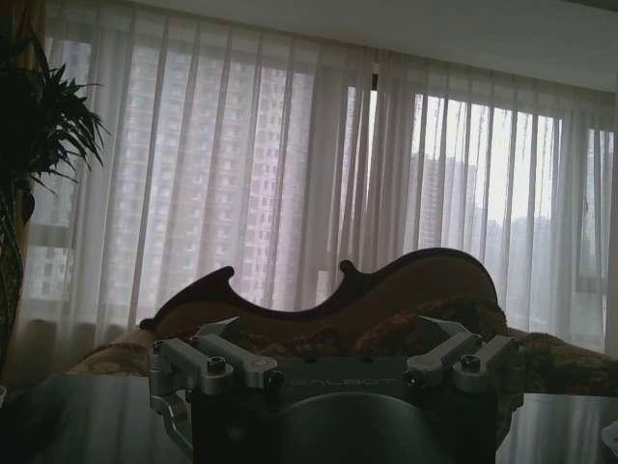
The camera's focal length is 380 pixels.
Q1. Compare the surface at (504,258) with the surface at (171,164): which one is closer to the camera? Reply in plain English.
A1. Going with the surface at (171,164).

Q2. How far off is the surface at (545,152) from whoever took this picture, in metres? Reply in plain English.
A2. Roughly 2.62m from the viewpoint.

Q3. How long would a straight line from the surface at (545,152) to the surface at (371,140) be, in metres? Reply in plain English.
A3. They're about 1.26m apart.

